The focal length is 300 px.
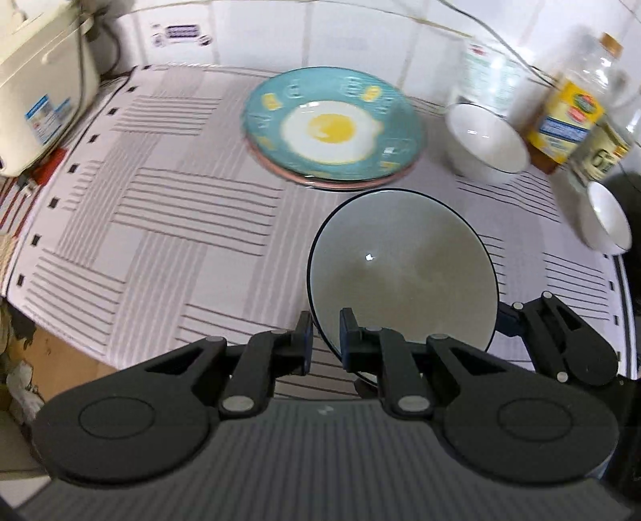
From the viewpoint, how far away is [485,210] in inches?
12.77

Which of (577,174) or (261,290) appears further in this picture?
(577,174)

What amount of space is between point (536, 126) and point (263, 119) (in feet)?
1.283

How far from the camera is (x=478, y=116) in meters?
0.331

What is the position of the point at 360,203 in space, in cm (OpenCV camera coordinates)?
(2.0, -2.8, 17.5)

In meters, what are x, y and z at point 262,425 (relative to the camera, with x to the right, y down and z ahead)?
(-0.014, 0.037, 0.055)

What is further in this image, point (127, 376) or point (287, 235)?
point (287, 235)

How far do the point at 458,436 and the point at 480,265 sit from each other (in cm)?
15.3

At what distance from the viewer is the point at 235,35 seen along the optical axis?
1.161 feet

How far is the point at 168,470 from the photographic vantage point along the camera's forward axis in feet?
0.125

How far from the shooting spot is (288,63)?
39.8 centimetres

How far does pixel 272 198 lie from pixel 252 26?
28.5 cm

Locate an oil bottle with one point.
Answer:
[569,116]

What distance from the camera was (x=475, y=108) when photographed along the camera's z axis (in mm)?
326

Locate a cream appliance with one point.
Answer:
[36, 92]

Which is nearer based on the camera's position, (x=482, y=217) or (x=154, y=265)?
(x=154, y=265)

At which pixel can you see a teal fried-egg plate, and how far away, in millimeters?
(333,128), 321 millimeters

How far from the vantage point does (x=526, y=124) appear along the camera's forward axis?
1.265ft

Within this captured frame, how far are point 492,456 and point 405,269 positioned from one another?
0.163 metres

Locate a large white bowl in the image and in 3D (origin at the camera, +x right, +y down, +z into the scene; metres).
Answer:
(401, 265), at (0.051, 0.010, 0.199)

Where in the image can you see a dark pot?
(629, 188)

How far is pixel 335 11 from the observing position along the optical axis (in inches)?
12.18
